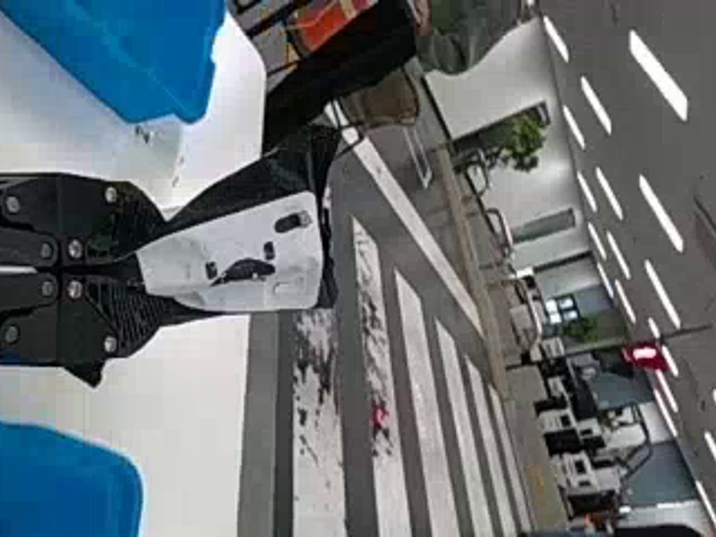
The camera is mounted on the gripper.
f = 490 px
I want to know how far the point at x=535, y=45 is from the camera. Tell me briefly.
713 centimetres.

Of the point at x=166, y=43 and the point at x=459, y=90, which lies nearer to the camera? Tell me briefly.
I'd say the point at x=166, y=43.

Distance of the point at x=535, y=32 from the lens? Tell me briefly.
707 centimetres or so.

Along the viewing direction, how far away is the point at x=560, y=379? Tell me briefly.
About 718 centimetres from the camera.

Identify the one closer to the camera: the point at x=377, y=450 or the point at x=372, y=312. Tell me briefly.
That's the point at x=377, y=450.

